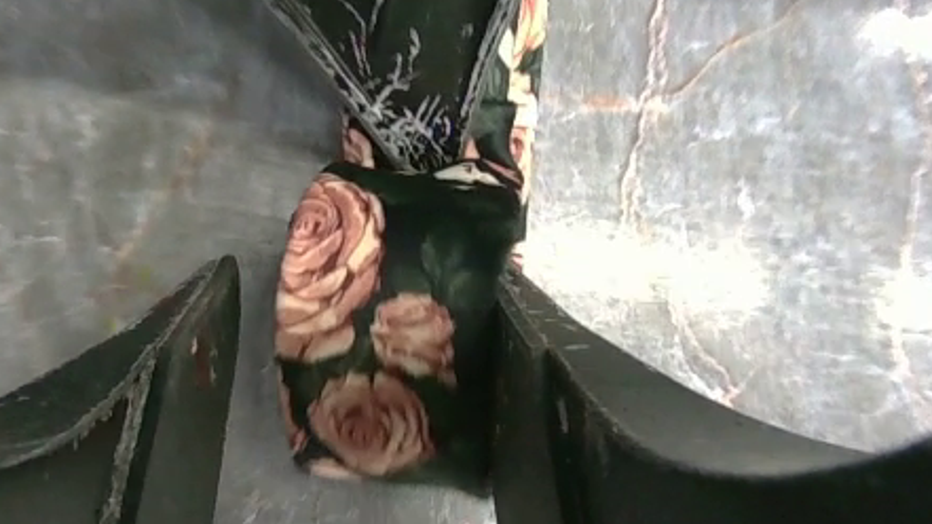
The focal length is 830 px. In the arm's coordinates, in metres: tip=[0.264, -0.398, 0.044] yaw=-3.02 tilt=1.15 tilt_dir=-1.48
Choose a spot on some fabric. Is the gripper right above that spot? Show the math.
Fabric: at (398, 256)
Where the gripper would land: (356, 277)
Offset right in the image ~ 0.007 m
Offset up in the image ~ 0.002 m
Image right, in the arm's axes = (cos(yaw), sin(yaw)) = (cos(-3.02), sin(-3.02)) = (-0.993, -0.121)
Image up, in the arm's axes = (-sin(yaw), cos(yaw)) = (0.121, -0.993)
Move = offset right * image right + offset up * image up = 0.007 * (-0.993, -0.121) + 0.002 * (0.121, -0.993) = (-0.007, -0.003) m
Target = tip + move = (0.264, -0.398) + (-0.007, -0.003) = (0.257, -0.401) m
Length of the move = sqrt((-0.007)**2 + (-0.003)**2) = 0.008 m
Lined up (within 0.02 m)? 0.008 < 0.02, so yes
